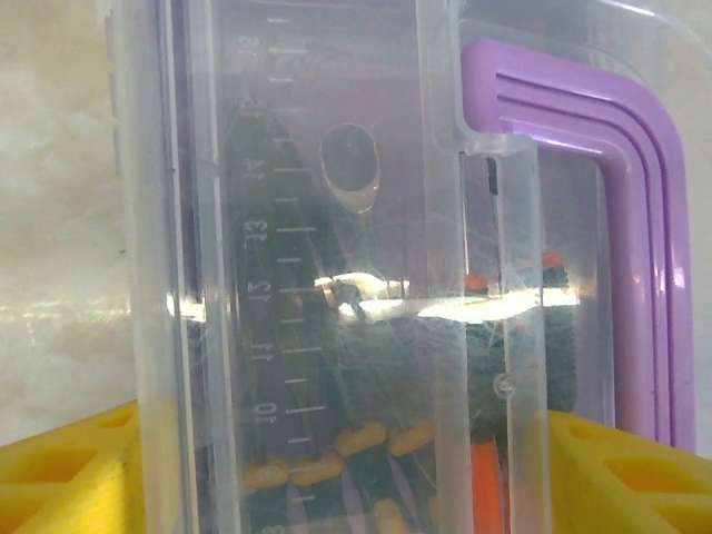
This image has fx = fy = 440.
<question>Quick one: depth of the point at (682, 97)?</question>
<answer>25.3 cm</answer>
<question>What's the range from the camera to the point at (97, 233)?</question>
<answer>17.7 cm</answer>
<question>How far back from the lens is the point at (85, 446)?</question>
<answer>7.2 cm</answer>
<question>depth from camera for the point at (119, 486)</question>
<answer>6.9 cm</answer>
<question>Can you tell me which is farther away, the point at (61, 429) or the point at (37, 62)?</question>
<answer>the point at (37, 62)</answer>
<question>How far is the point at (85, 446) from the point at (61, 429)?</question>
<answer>1.0 cm</answer>
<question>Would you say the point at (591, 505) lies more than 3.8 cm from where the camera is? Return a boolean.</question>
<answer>true</answer>
